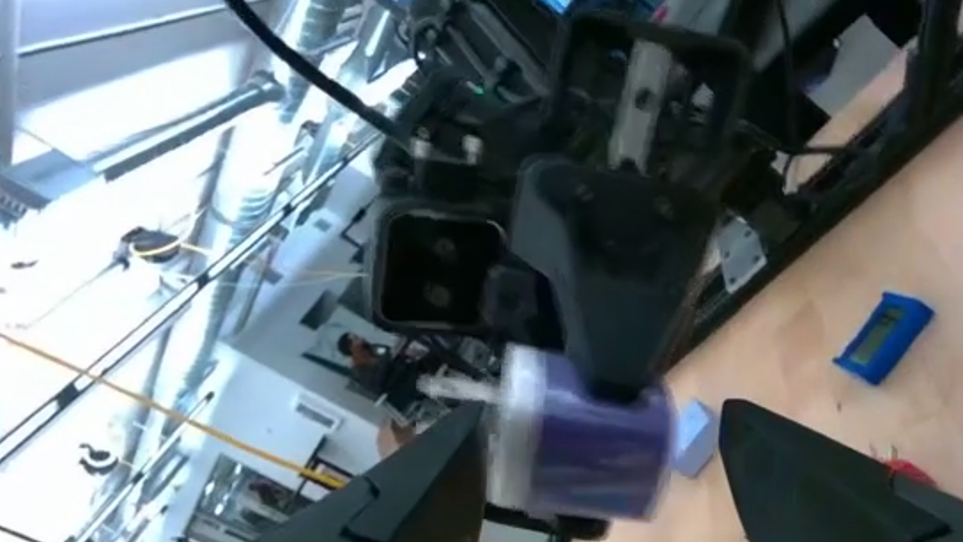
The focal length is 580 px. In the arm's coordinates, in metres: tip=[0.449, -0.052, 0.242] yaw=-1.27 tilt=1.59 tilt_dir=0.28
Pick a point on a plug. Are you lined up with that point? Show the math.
Plug: at (586, 445)
Where the gripper would land if lowered vertically: (625, 435)
Offset right in the image ~ -0.007 m
Offset up in the image ~ 0.001 m
Image right, in the arm's axes = (cos(yaw), sin(yaw)) = (cos(-1.27), sin(-1.27)) = (0.296, -0.955)
Image up, in the arm's axes = (-sin(yaw), cos(yaw)) = (0.955, 0.296)
Move = offset right * image right + offset up * image up = -0.007 * (0.296, -0.955) + 0.001 * (0.955, 0.296) = (-0.001, 0.007) m
New position = tip + move = (0.449, -0.052) + (-0.001, 0.007) = (0.448, -0.045) m
Distance to move = sqrt((-0.001)**2 + 0.007**2) = 0.007 m
Lined up (within 0.02 m)? 0.007 < 0.02, so yes
